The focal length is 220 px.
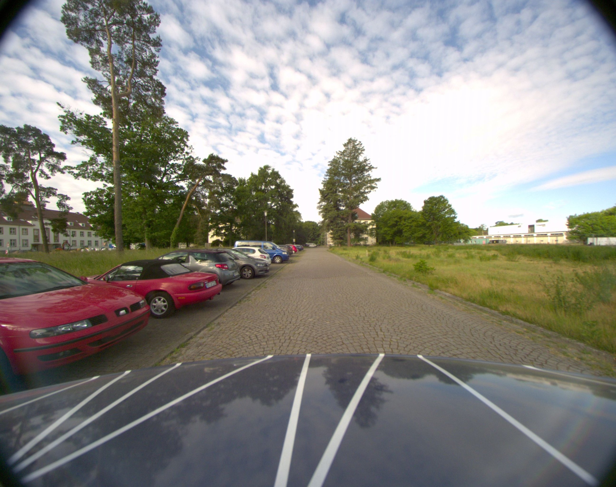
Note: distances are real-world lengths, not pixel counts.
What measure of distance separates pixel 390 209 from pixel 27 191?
3420 inches

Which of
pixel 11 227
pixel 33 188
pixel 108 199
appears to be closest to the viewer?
pixel 33 188

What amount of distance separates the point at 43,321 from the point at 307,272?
10447 mm

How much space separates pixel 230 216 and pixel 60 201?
1119 inches

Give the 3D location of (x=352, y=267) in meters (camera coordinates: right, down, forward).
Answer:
(3.08, 1.51, 15.38)

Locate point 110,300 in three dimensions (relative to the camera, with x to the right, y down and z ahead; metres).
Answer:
(-3.29, 0.90, 3.59)

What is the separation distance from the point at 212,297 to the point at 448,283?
7784mm

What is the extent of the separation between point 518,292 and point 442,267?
23.8 feet

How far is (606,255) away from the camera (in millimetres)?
12380

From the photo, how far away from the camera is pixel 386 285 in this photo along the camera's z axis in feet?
28.5

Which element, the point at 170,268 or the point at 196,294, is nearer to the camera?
the point at 196,294

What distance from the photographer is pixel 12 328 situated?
2439 mm

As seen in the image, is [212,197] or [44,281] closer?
[44,281]

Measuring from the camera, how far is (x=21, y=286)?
12.4 ft

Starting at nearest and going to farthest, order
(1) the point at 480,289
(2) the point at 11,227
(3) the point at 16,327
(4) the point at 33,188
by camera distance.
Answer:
1. (3) the point at 16,327
2. (1) the point at 480,289
3. (4) the point at 33,188
4. (2) the point at 11,227

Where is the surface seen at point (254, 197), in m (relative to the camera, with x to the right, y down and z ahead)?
(-16.69, -14.84, 66.18)

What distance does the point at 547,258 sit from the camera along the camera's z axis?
1551 centimetres

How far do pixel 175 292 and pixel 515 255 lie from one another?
77.0 ft

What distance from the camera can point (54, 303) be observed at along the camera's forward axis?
122 inches

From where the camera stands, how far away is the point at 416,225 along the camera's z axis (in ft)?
170

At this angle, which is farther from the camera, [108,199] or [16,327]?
[108,199]

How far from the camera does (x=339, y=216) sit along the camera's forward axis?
2364 inches

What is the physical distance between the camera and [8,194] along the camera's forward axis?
3366 centimetres
